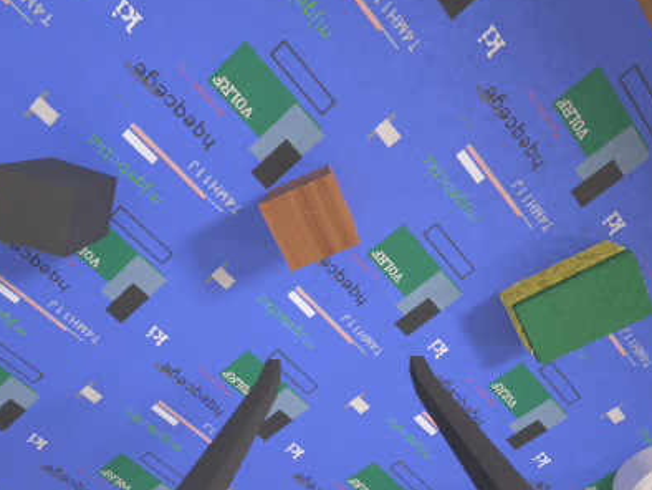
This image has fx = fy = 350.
Work out how far the cube at 50,206 is from the camera's viewpoint. (in cm)
About 21.0 cm.

What's the depth of the sponge at 578,300 in this frame (cm)?
About 25.3 cm.

The block at 310,217 — depth (cm)?
About 21.1 cm.

